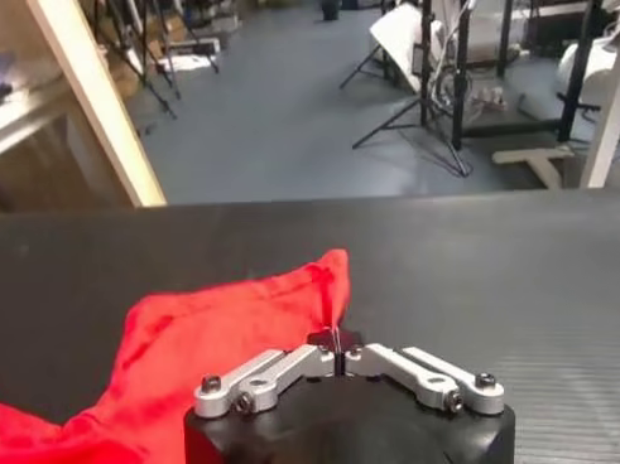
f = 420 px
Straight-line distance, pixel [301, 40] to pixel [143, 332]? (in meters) 4.598 m
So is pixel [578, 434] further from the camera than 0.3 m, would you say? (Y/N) N
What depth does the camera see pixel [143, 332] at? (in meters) 0.237 m
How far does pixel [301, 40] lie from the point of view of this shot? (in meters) 4.354 m
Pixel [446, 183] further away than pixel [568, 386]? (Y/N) Y
